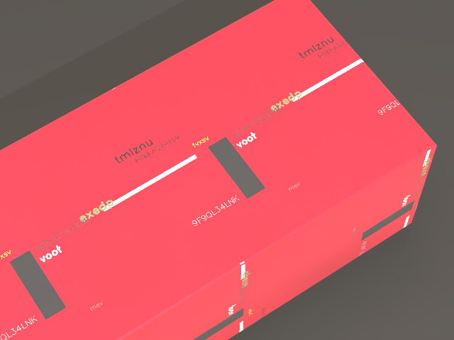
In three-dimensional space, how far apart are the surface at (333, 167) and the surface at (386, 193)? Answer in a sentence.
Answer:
A string stretched from the surface at (333, 167) to the surface at (386, 193) would measure 1.1 in.
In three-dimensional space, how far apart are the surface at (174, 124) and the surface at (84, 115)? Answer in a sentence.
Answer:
A string stretched from the surface at (174, 124) to the surface at (84, 115) would measure 1.3 in.
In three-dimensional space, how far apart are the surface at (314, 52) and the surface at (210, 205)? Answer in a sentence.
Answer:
A string stretched from the surface at (314, 52) to the surface at (210, 205) would measure 3.1 in.
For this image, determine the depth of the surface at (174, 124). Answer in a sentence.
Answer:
The camera sees the surface at (174, 124) at a depth of 16.8 in.
